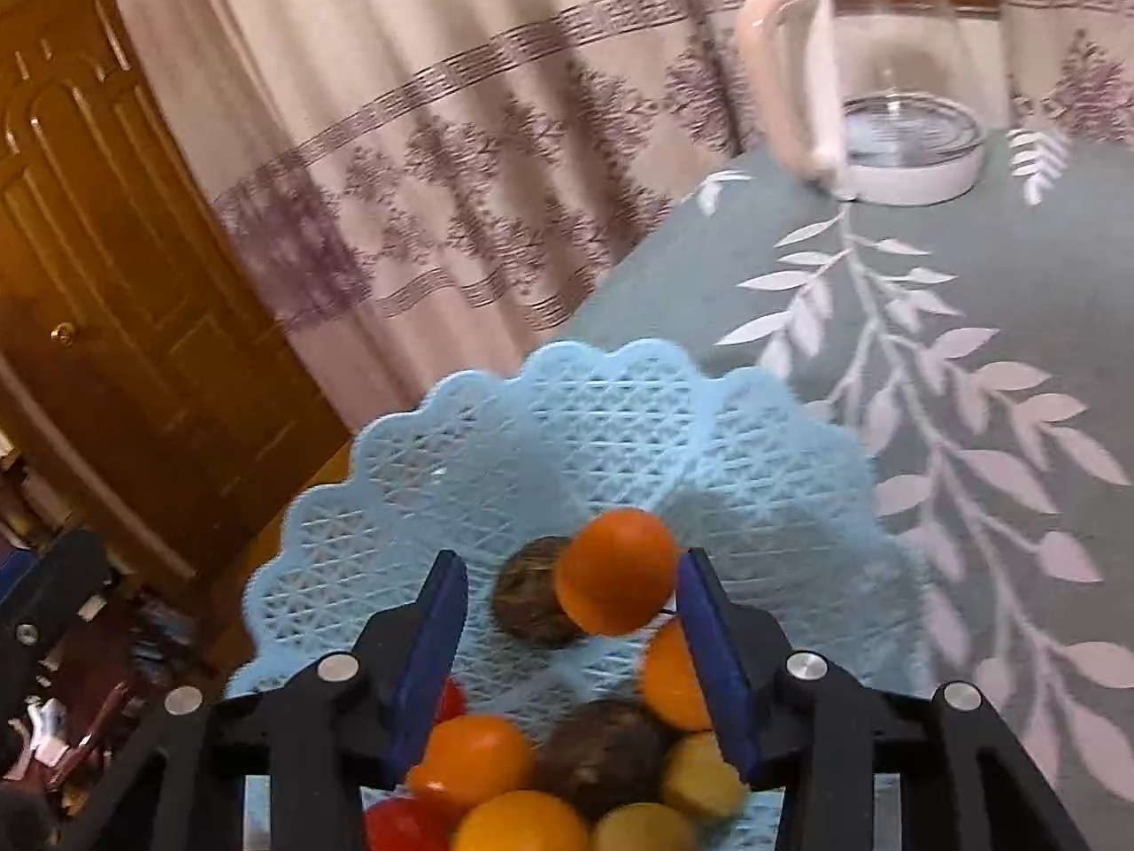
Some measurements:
Which direction would be a mistaken instruction for sliding from the dark brown fruit at (531, 592) over to the pink handle in this image, right or left? left
Taking x to grow rightward, would the offset dx = x_centre - x_object for the pink handle be negative or positive? negative
